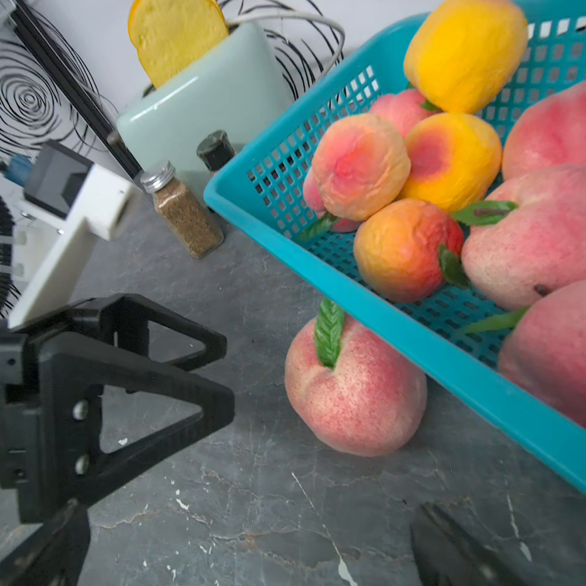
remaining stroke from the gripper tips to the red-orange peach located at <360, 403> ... 2.5 in
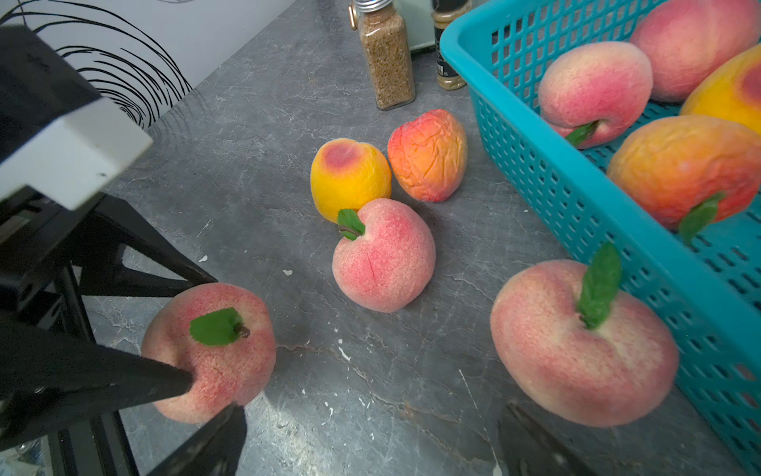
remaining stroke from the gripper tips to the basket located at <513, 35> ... 7.8 in
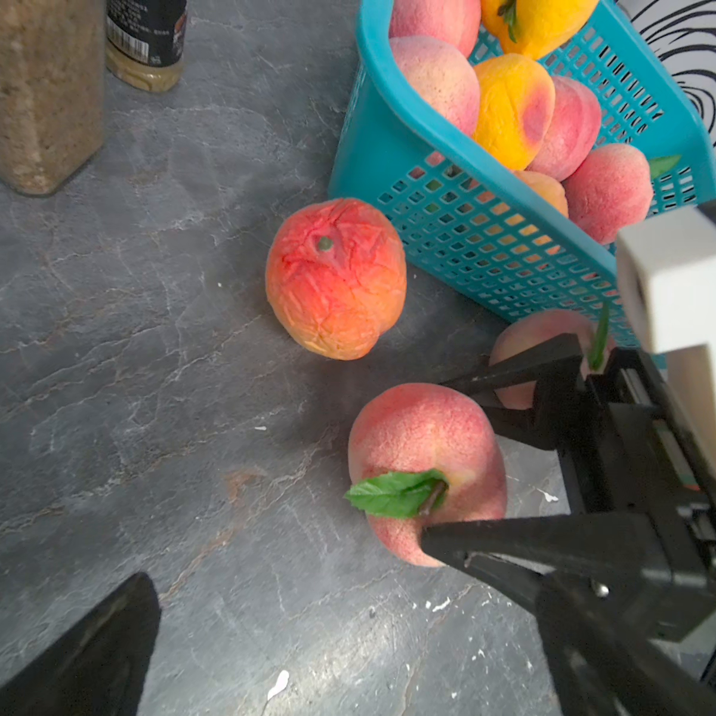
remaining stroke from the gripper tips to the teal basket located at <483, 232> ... 6.3 in
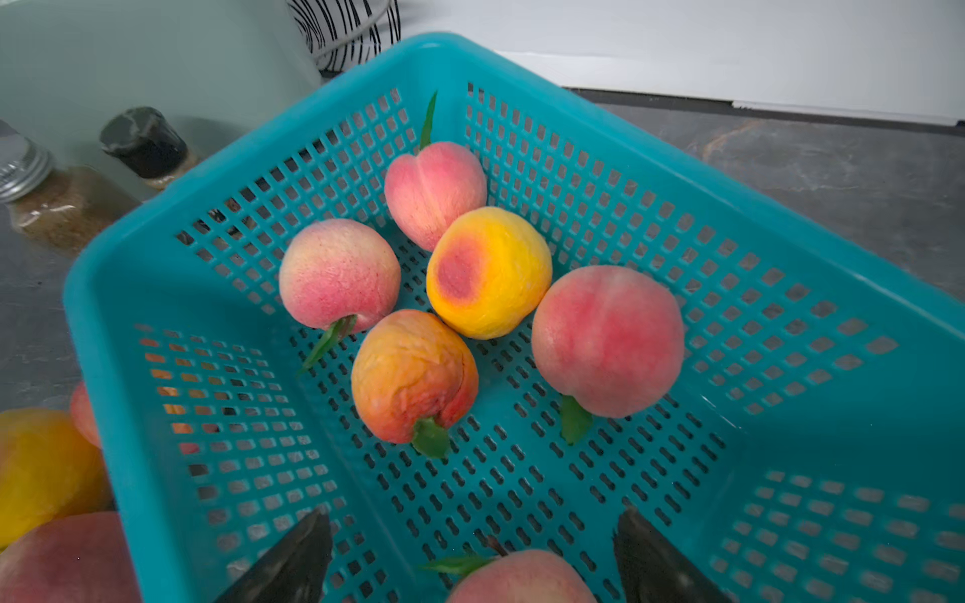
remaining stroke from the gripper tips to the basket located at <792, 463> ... 2.3 in
